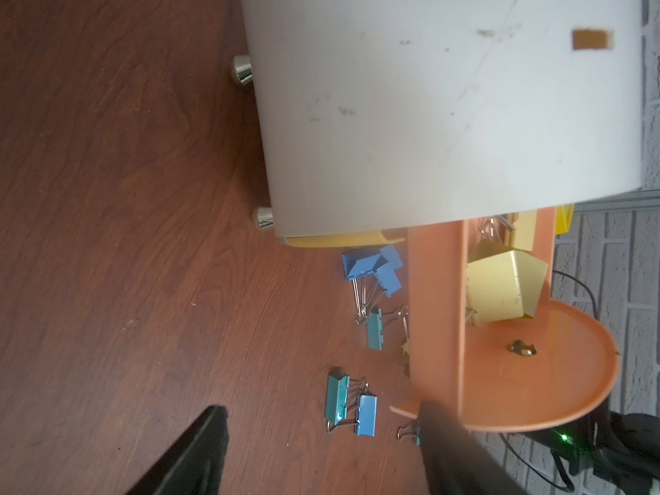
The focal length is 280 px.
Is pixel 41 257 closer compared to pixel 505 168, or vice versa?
pixel 505 168

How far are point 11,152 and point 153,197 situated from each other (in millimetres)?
76

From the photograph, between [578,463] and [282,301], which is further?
[578,463]

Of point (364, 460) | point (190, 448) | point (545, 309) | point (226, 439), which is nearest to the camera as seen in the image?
point (190, 448)

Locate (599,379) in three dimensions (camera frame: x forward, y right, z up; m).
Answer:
(0.156, 0.151, -0.069)

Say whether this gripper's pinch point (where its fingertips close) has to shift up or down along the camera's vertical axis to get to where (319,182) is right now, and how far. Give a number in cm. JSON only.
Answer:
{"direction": "up", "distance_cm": 8.4}

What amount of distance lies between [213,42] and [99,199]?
158 millimetres

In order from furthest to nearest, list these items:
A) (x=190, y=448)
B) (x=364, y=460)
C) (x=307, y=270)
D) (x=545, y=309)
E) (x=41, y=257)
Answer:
(x=364, y=460) > (x=307, y=270) > (x=545, y=309) > (x=41, y=257) > (x=190, y=448)

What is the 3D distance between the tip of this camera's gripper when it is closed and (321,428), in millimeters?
293

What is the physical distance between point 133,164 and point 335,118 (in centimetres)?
16.7

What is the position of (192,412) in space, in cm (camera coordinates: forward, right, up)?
(23.9, -12.1, -13.6)

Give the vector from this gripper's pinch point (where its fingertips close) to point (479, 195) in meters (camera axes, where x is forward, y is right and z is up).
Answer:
(0.017, 0.060, 0.071)

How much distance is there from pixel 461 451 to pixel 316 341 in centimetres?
27.4

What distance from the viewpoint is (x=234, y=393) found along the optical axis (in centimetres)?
26.5

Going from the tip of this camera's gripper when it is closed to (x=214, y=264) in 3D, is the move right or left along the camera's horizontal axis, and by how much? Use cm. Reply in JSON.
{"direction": "left", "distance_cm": 10.3}

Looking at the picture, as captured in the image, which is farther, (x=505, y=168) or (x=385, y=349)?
(x=385, y=349)

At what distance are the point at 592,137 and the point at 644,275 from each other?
79.0cm

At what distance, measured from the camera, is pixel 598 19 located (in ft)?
0.356

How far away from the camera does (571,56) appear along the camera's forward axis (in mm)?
106

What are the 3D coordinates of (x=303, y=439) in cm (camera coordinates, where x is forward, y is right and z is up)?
(32.2, -3.1, -21.1)

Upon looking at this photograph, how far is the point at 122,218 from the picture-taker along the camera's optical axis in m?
0.204

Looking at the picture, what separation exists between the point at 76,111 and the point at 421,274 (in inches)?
9.55

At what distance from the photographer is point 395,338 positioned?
0.438 metres

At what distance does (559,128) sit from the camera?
108 mm

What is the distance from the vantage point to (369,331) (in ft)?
1.292

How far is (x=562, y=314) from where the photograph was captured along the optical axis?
23.0 centimetres

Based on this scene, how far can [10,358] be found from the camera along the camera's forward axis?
167 mm
